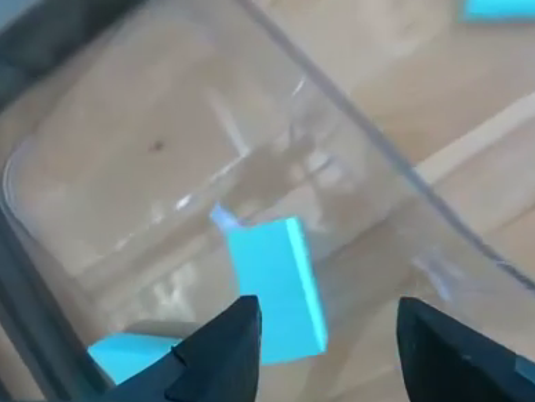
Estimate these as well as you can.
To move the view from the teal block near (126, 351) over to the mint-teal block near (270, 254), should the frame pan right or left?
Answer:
Right.
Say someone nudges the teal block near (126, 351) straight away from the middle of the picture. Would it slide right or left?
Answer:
Left.
